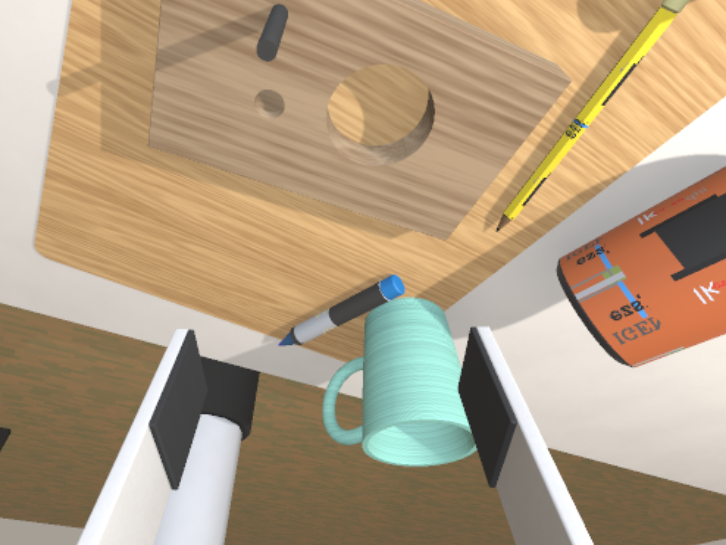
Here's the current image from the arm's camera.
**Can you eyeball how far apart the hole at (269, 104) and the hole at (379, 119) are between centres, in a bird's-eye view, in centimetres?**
5

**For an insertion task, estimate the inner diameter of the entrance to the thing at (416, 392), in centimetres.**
7

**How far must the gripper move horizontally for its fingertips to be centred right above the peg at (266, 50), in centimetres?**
5

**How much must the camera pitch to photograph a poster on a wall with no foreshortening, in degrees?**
43

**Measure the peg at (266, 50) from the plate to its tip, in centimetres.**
4

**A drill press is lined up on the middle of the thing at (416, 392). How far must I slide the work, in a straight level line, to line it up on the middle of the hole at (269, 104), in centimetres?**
20

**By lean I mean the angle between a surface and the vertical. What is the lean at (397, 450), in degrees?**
2

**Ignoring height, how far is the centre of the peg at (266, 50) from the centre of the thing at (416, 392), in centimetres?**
24

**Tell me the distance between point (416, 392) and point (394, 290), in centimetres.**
7

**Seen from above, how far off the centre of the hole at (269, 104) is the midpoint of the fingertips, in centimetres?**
3

